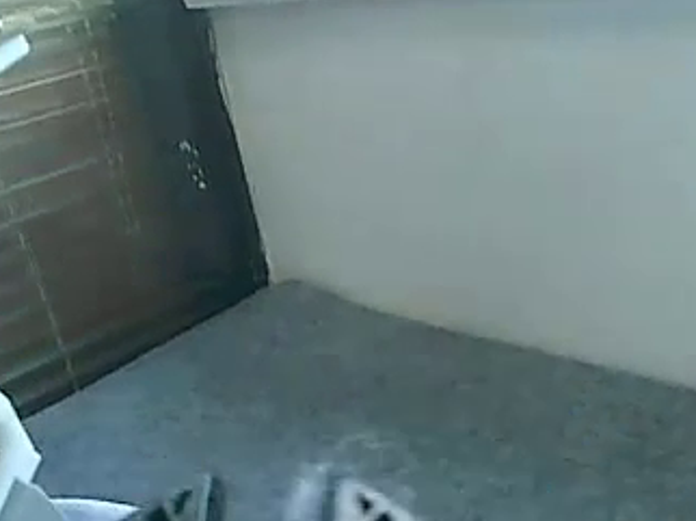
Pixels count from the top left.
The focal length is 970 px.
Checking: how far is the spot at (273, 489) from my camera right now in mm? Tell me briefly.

The z-distance from the camera to the spot at (273, 489) is 562 mm.

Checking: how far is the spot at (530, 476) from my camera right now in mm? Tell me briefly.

The z-distance from the camera to the spot at (530, 476) is 526 mm.

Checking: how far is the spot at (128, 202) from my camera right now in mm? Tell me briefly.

The z-distance from the camera to the spot at (128, 202) is 766 mm.

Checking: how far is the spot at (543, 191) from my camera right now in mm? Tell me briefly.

The z-distance from the camera to the spot at (543, 191) is 599 mm.

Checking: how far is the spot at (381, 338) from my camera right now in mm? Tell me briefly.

The z-distance from the camera to the spot at (381, 338) is 714 mm.

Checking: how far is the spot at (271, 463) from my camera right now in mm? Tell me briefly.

The z-distance from the camera to the spot at (271, 463) is 587 mm.

